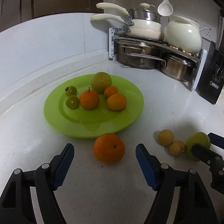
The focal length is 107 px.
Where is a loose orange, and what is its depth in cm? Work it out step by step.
Position in the image: (109, 148)
Edges: (93, 145), (125, 151)
Size in the image = √((125 − 93)² + (151 − 145)²) = 33 px
Real size ≈ 4.1 cm
Depth = focal length × real size / size in the image = 107 × 4.1 / 33 = 13.3 cm
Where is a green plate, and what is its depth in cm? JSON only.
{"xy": [119, 119], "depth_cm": 18.2}
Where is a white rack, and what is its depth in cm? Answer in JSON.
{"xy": [156, 43], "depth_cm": 27.4}
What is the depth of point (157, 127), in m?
0.185
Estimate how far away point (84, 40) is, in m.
0.332
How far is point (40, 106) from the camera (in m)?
0.236
